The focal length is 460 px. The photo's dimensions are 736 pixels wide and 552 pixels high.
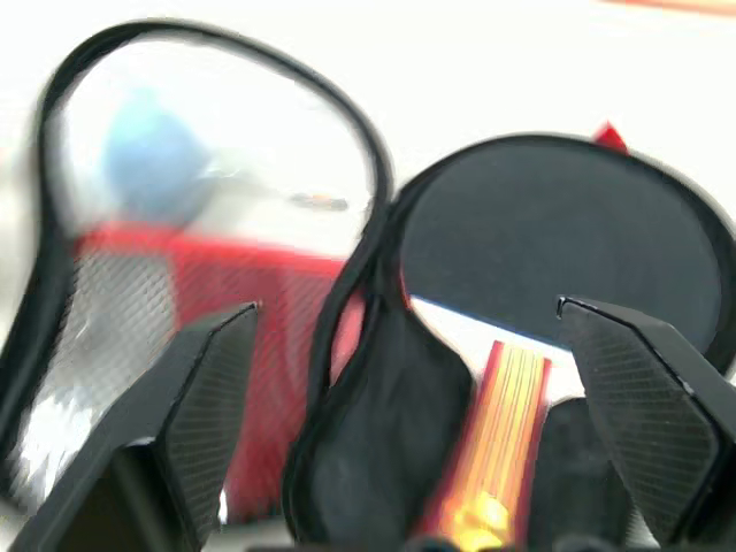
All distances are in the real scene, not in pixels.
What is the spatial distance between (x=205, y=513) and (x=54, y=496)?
24 millimetres

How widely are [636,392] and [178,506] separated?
75mm

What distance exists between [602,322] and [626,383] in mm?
13

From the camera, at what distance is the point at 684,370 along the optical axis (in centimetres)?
6.7

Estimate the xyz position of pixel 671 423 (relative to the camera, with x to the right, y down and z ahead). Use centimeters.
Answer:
(4.7, 2.2, 6.6)

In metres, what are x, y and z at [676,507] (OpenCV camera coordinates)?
(0.047, 0.034, 0.065)

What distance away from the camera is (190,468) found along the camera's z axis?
66 millimetres

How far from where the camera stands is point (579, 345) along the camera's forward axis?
3.85 inches

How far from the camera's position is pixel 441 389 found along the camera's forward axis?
8.07 inches

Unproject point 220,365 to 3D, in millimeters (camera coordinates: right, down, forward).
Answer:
(-24, 15, 78)

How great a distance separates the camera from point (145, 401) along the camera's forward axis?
0.064 m

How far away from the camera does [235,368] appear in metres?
0.086

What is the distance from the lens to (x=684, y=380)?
0.065 m

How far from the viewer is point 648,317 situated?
0.081m

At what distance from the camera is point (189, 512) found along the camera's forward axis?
2.58 inches
